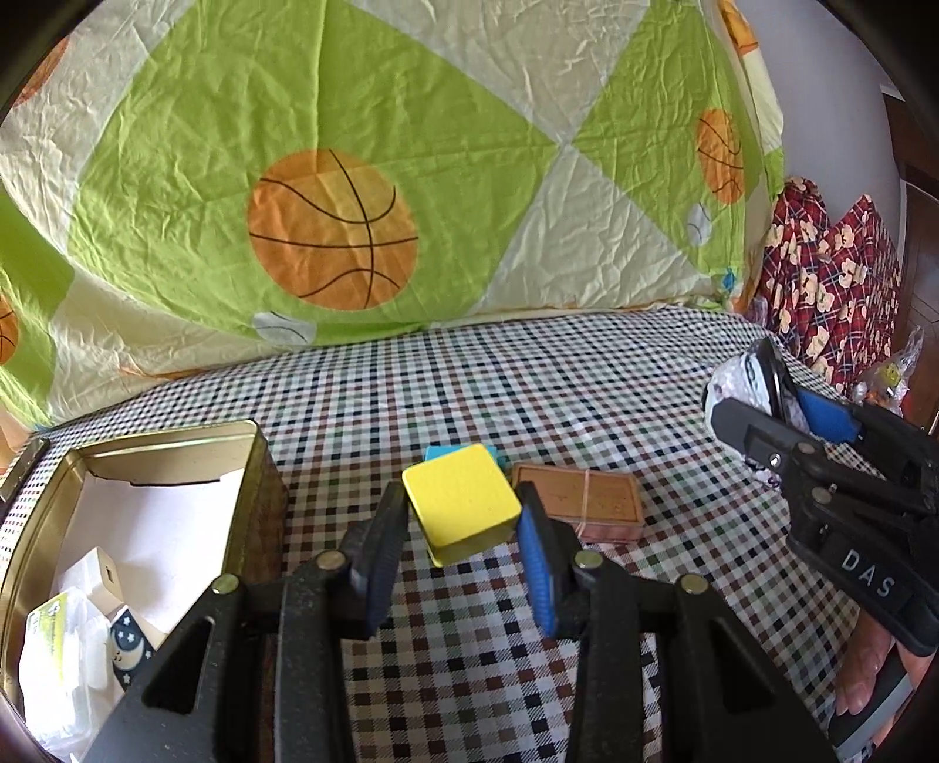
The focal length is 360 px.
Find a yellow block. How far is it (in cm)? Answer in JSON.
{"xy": [461, 508], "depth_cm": 10.3}
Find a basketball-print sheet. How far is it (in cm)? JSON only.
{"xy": [329, 235], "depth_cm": 27.8}
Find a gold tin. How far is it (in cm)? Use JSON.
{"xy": [259, 464], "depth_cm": 16.1}
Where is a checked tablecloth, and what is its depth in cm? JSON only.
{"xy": [529, 388], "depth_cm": 29.4}
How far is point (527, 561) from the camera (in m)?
0.091
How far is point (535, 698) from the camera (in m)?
0.105
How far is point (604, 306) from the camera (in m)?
0.415
